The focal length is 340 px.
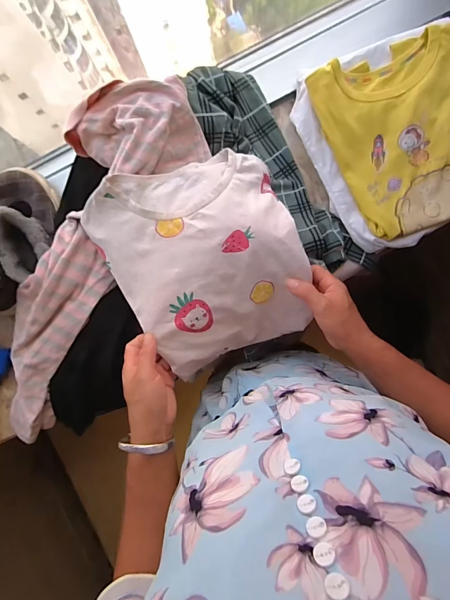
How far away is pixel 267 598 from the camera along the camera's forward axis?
0.642ft

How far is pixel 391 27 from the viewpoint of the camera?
56.8 centimetres

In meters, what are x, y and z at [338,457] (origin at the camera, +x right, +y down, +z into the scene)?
(0.086, 0.119, 0.258)

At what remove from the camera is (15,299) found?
55.2cm

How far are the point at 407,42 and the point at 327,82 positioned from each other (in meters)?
0.158

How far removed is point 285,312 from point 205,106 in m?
0.328

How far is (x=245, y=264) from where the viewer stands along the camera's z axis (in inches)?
17.42

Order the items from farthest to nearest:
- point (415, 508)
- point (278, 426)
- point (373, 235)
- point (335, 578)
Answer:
point (373, 235), point (278, 426), point (415, 508), point (335, 578)

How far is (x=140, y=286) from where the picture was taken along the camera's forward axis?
0.462 m

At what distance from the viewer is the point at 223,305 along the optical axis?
18.23 inches

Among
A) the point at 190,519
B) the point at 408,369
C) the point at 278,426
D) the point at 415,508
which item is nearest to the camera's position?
the point at 415,508

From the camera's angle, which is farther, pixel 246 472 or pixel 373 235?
pixel 373 235

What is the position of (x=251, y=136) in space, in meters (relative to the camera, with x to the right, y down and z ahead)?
(0.042, -0.265, 0.553)

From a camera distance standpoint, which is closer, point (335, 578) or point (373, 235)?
point (335, 578)

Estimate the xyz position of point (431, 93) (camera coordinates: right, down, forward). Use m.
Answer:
(0.309, -0.307, 0.509)

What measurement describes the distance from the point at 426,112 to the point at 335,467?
52.7cm

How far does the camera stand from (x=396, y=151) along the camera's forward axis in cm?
51.8

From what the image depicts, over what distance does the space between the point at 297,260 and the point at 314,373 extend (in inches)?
6.50

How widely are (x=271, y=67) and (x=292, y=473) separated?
0.607 m

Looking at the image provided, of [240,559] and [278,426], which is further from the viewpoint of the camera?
[278,426]

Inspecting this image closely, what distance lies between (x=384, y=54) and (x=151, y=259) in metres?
0.482

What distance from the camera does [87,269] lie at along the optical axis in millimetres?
520

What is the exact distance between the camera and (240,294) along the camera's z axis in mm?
464
